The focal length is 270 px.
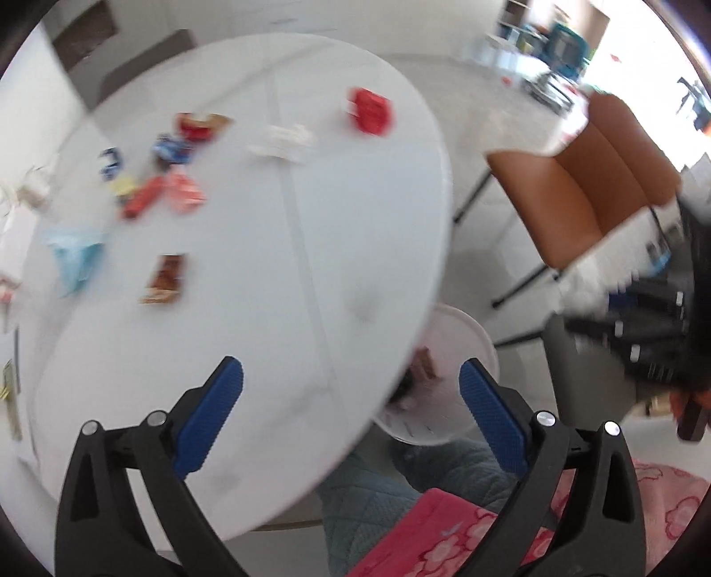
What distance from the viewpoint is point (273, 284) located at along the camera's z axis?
25.5 cm

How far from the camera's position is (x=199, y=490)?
184 millimetres

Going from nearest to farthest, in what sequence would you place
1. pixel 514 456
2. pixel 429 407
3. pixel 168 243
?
pixel 514 456 → pixel 168 243 → pixel 429 407

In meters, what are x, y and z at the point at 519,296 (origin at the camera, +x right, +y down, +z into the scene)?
(0.750, 0.023, 1.043)

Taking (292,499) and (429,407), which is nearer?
(292,499)

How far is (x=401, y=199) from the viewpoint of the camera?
0.287 meters

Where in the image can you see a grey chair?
(591, 377)

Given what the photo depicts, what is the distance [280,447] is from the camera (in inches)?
8.06

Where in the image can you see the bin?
(467,337)

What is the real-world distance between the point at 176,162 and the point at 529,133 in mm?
2239

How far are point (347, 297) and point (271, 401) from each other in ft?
0.384

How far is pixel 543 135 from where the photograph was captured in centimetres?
151.0

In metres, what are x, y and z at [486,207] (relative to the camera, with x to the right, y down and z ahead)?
(0.681, -0.416, 1.195)

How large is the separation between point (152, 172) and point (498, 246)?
50.54 inches

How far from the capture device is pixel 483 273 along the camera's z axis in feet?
3.532

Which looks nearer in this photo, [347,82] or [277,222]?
[277,222]

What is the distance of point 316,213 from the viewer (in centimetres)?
28.1

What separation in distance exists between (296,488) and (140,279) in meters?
0.285

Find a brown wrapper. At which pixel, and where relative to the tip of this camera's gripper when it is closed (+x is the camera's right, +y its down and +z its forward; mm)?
[167,280], offset (-192, -46, 112)

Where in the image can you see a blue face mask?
(73, 255)

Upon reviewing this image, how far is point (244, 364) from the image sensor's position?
0.230 m

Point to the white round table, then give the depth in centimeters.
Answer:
(276, 289), 25.3 centimeters
